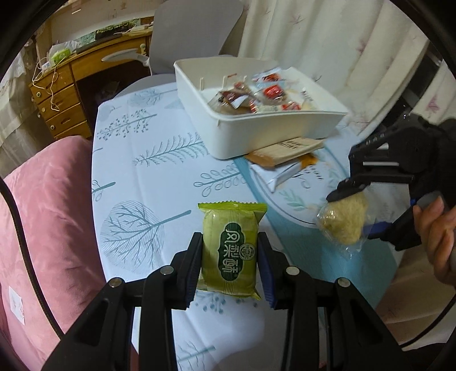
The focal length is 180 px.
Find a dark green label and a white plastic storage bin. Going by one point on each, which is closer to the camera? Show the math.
Dark green label: at (231, 237), depth ~ 10.9 cm
White plastic storage bin: at (227, 135), depth ~ 21.7 cm
Comparison: 10.9 < 21.7
Answer: dark green label
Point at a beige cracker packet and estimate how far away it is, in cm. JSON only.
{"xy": [281, 152], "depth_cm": 24.1}
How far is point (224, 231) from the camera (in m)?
0.11
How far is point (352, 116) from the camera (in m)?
0.40
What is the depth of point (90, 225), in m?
0.39
